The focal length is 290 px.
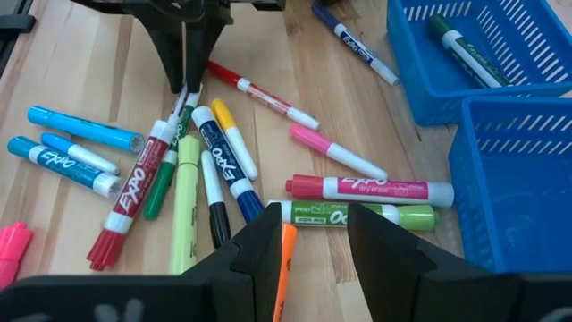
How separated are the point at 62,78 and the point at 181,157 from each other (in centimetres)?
19.2

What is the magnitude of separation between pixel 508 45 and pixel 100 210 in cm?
38.3

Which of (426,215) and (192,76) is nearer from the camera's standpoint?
(426,215)

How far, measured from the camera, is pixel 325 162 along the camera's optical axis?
0.792 feet

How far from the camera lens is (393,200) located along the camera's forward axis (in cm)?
21.0

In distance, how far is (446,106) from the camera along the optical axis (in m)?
0.212

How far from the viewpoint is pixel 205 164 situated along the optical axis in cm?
23.6

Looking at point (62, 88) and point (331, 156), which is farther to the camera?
point (62, 88)

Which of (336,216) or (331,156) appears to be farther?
(331,156)

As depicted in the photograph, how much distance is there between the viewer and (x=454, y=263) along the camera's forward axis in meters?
0.062

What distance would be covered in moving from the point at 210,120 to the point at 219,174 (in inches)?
1.91

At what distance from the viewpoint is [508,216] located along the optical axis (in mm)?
210

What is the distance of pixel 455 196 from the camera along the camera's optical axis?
0.215 metres

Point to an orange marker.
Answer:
[285, 259]

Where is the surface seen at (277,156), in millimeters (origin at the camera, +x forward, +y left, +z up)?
(247, 9, 5)

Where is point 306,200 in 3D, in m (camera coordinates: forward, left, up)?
(0.217, -0.013, -0.028)

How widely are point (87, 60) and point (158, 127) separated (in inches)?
6.06

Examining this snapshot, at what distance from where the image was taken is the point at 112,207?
23.6 centimetres
